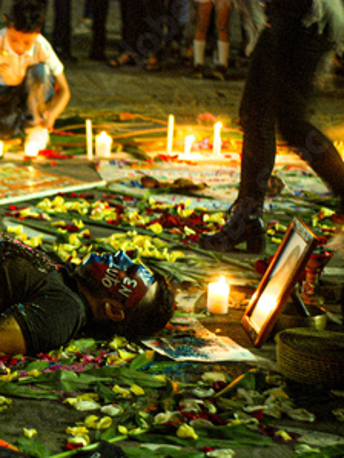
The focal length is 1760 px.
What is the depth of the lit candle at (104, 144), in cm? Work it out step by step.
Edges: (104, 130), (104, 158)
True span ≈ 23.8 cm
Span in pixels = 158 - 130 = 28 px
Distance = focal length × true span / span in pixels = 1760 × 23.8 / 28 = 1496.0 cm
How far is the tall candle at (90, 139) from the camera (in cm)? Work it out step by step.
Edges: (88, 118), (90, 159)
True span ≈ 35.4 cm
Span in pixels = √((90 - 88)² + (159 - 118)²) = 41 px
Distance = focal length × true span / span in pixels = 1760 × 35.4 / 41 = 1519.6 cm
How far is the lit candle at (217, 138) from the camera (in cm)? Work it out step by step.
Edges: (218, 121), (216, 155)
True span ≈ 30.8 cm
Span in pixels = √((218 - 216)² + (155 - 121)²) = 34 px
Distance = focal length × true span / span in pixels = 1760 × 30.8 / 34 = 1594.4 cm
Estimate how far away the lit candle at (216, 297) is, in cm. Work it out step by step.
Edges: (219, 276), (218, 314)
True span ≈ 18.8 cm
Span in pixels = √((219 - 218)² + (314 - 276)²) = 38 px
Distance = focal length × true span / span in pixels = 1760 × 18.8 / 38 = 870.7 cm
